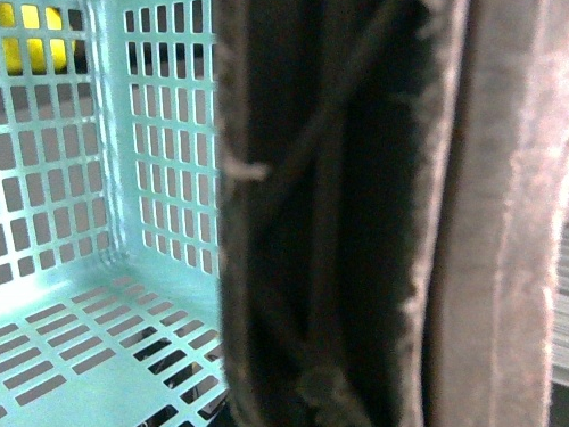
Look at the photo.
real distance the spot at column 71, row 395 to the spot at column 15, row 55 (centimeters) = 19.7
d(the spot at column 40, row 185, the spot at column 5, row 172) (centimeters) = 4.8
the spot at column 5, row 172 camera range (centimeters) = 27.7
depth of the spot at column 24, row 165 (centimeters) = 30.5
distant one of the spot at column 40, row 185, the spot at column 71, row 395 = spot at column 40, row 185
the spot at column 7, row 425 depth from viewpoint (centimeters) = 23.5
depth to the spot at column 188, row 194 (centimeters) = 34.6
